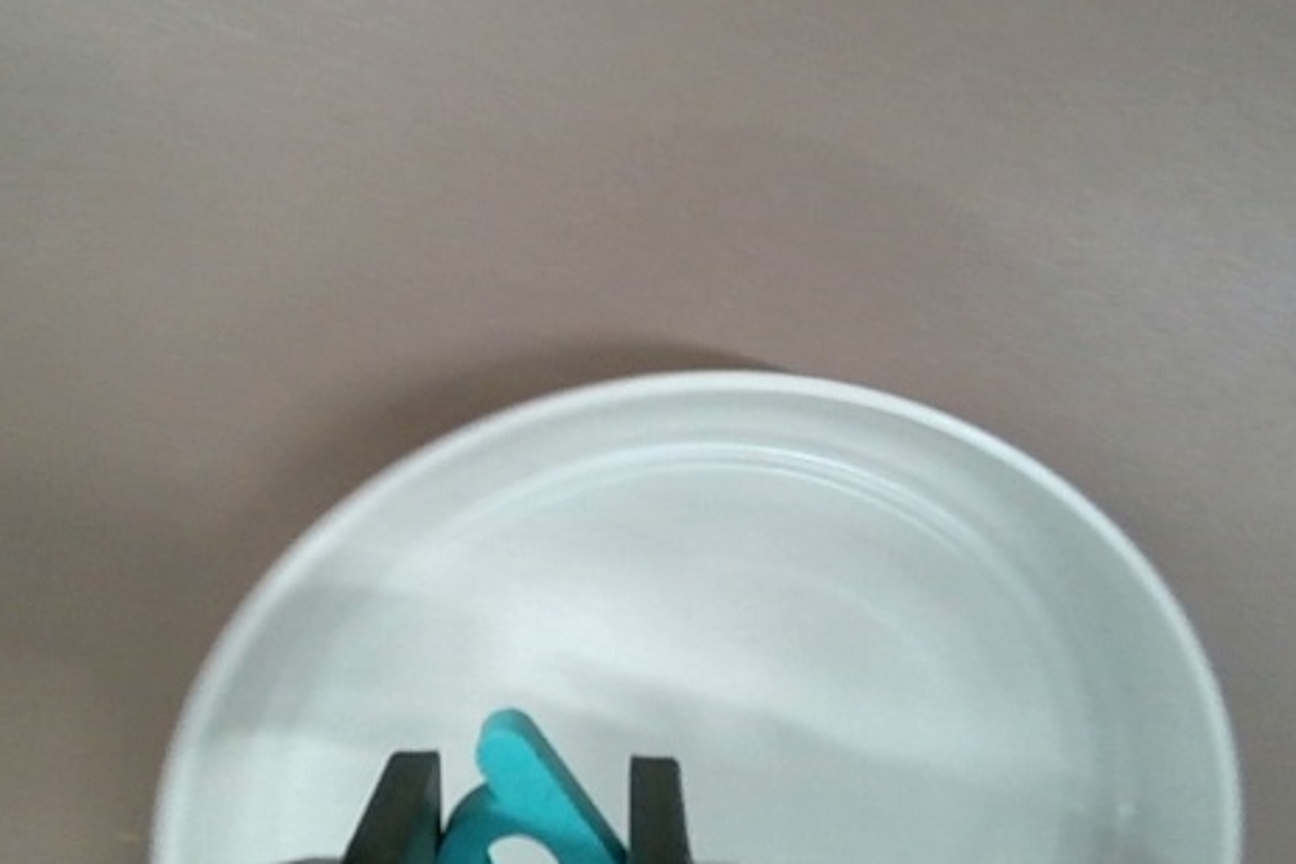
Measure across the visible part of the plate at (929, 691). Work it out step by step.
Actual size ≈ 18.0 cm
Opposite edges: (235, 618), (1232, 759)
Apparent size = √((1232 - 235)² + (759 - 618)²) = 1007 px
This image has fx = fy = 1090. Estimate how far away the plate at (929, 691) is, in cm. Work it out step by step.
Distance = focal length · actual size / apparent size = 1090 · 18.0 / 1007 = 19.5 cm
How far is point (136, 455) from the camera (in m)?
0.200
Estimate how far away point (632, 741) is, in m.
0.208
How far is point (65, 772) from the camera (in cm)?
21.3
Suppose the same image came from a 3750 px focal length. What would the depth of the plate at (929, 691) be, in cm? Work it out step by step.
Distance = focal length · actual size / apparent size = 3750 · 18.0 / 1007 = 67.0 cm
